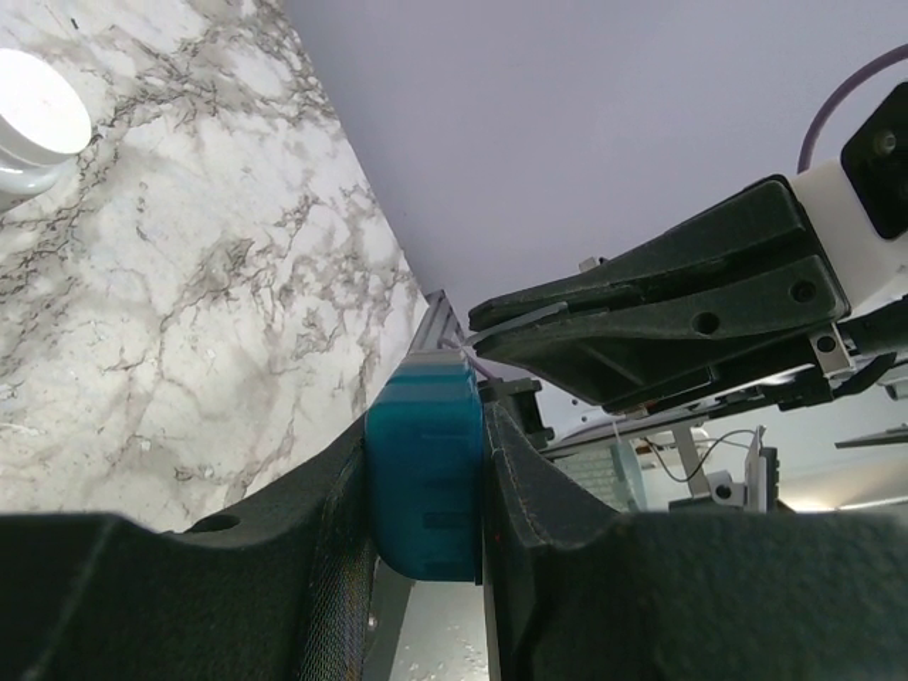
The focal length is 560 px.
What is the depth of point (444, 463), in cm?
10.8
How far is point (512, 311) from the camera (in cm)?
19.6
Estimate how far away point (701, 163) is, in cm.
68.7
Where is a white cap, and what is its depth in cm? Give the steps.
Location: (46, 124)
Endpoints: (45, 63), (45, 165)
Size in the image = 165 - 63 = 102 px
Physical size ≈ 4.0 cm
Distance from the camera = focal length · physical size / size in the image = 560 · 4.0 / 102 = 22.0 cm
